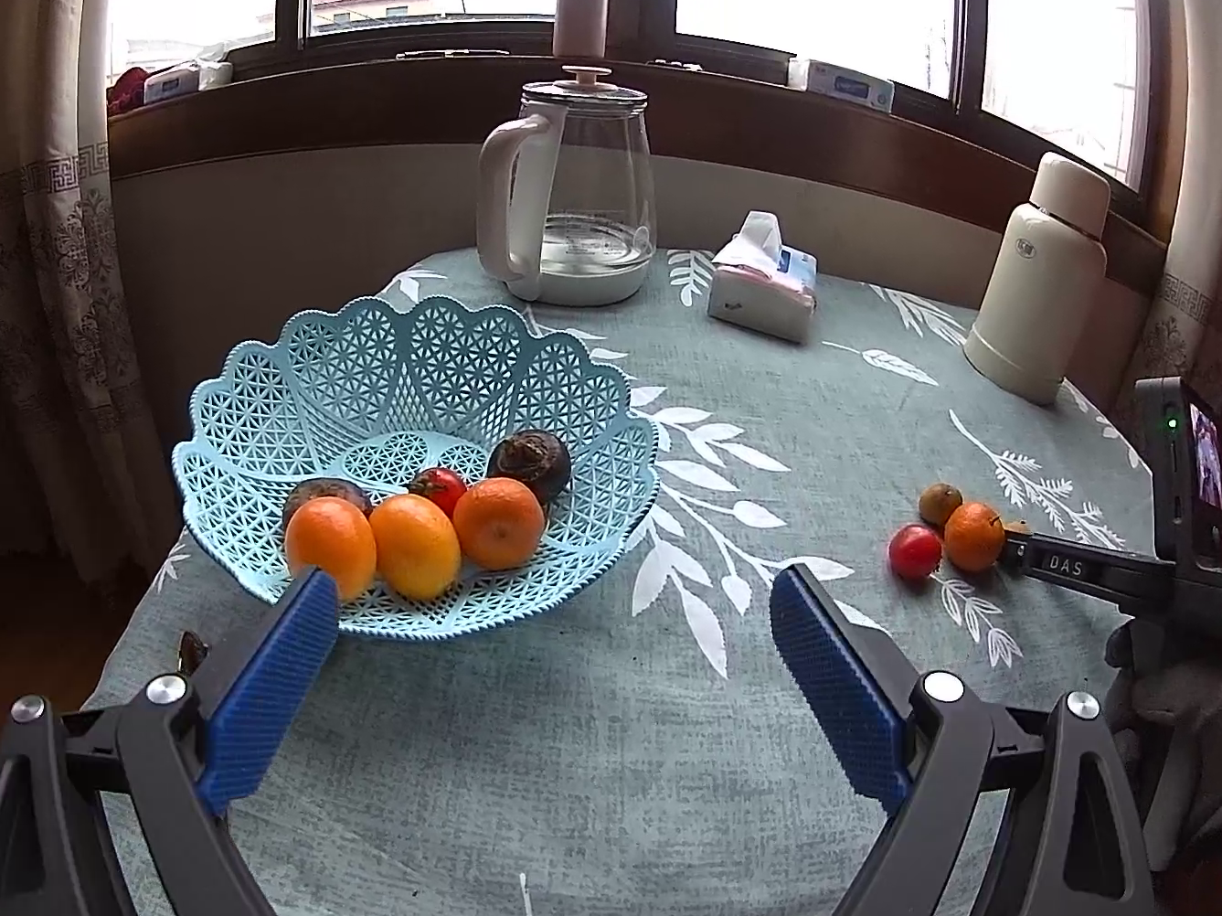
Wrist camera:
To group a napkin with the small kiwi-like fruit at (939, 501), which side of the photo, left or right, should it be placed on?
Right.

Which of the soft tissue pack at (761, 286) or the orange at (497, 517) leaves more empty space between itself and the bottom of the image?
The soft tissue pack.

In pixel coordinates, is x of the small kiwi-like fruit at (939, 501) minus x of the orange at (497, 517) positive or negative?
Positive.

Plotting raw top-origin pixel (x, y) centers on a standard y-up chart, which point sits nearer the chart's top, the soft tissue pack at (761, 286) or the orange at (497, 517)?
The orange.

